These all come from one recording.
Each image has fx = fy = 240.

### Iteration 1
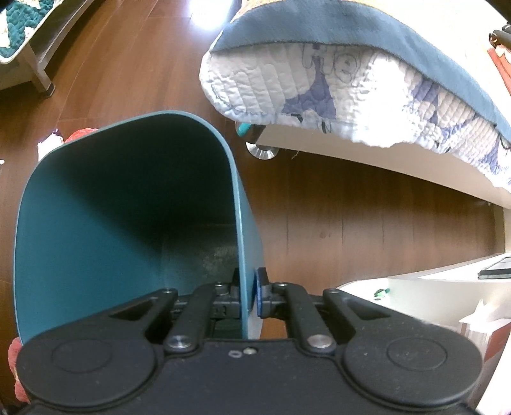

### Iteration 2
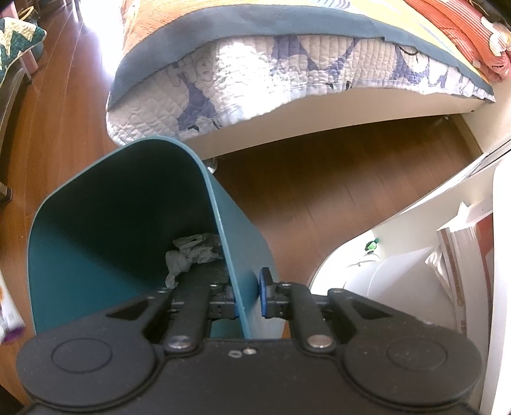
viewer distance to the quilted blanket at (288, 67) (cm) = 20.6
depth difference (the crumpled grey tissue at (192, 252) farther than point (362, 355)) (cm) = 23.4
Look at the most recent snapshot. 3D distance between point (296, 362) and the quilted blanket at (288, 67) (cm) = 24.5
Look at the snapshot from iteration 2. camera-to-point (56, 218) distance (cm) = 15.8
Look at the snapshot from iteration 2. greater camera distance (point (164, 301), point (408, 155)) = point (408, 155)
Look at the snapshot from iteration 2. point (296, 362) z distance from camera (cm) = 4.8
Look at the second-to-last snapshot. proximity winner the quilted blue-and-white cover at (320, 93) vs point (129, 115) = quilted blue-and-white cover at (320, 93)
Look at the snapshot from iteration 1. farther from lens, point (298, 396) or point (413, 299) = point (413, 299)
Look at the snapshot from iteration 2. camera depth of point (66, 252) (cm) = 17.7
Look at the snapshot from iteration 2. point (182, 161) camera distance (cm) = 13.9
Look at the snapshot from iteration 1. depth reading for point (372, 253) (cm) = 53.2
